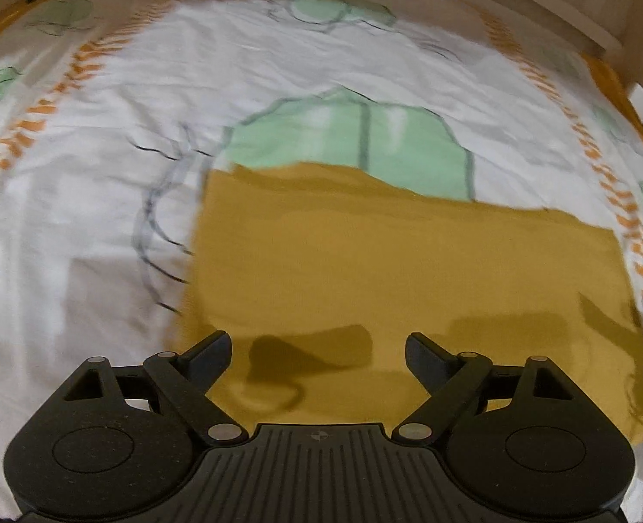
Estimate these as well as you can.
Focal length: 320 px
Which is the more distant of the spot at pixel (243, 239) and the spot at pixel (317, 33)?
The more distant is the spot at pixel (317, 33).
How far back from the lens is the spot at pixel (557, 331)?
Somewhere near 18.5 cm.
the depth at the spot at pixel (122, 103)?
26.9 cm or so.
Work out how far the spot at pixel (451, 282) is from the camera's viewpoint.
Roughly 19.9 cm from the viewpoint.
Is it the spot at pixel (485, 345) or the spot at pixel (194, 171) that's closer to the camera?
The spot at pixel (485, 345) is in front.
